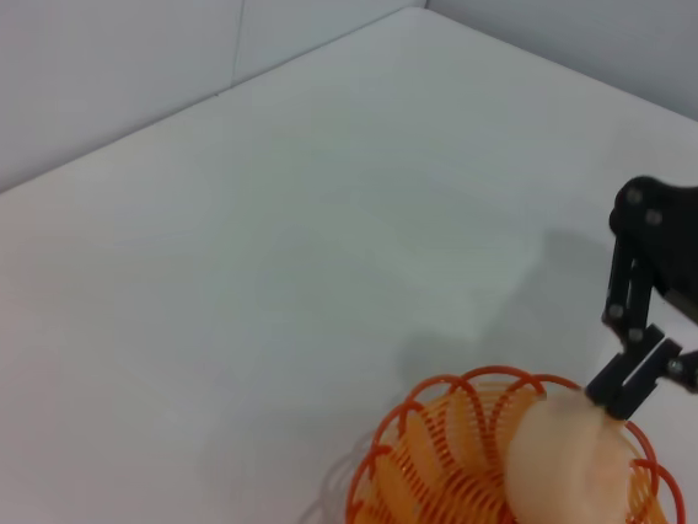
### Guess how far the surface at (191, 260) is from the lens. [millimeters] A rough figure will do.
It's roughly 435 millimetres from the lens.

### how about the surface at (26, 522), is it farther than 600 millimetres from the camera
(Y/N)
N.

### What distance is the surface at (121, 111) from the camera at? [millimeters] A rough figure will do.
I'd estimate 509 millimetres.

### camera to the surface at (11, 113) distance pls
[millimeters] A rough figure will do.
Looks like 428 millimetres.

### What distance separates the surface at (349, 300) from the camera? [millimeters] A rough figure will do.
About 441 millimetres.

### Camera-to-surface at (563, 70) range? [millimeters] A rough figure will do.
Estimated at 827 millimetres.

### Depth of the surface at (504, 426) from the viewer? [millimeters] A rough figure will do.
About 344 millimetres.

